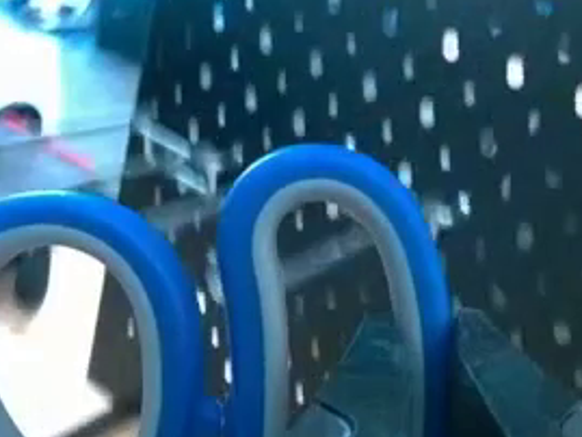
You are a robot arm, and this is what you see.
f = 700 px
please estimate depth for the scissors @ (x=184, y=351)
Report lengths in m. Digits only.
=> 0.101
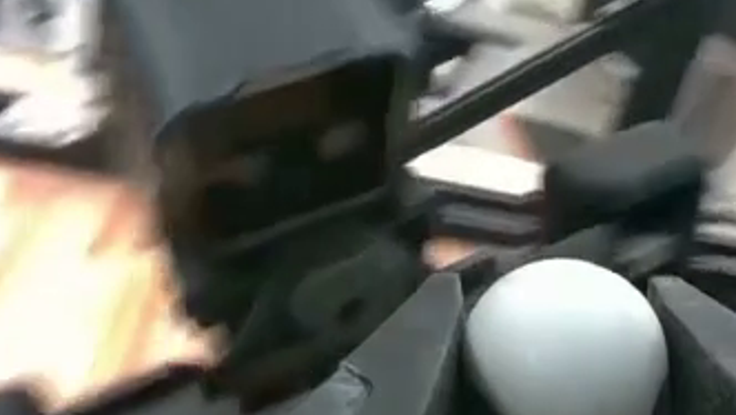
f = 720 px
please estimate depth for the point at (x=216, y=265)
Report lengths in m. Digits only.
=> 0.147
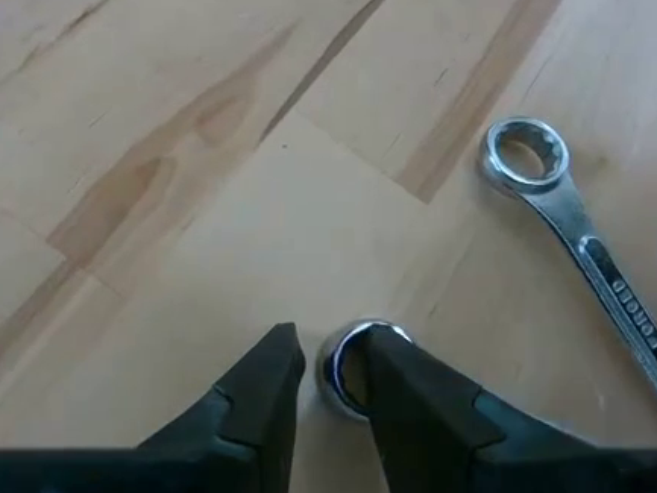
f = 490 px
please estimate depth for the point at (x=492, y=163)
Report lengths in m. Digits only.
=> 0.142
